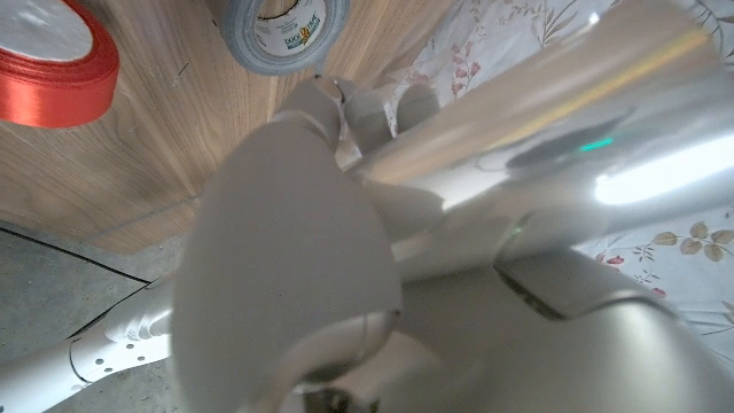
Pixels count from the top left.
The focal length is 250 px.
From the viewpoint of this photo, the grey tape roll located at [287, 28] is 31.1 centimeters away.
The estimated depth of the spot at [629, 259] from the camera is 42.2 centimeters.
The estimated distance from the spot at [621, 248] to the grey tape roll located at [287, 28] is 59.4 centimeters.
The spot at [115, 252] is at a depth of 67.5 centimeters.
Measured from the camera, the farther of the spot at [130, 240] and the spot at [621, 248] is the spot at [130, 240].
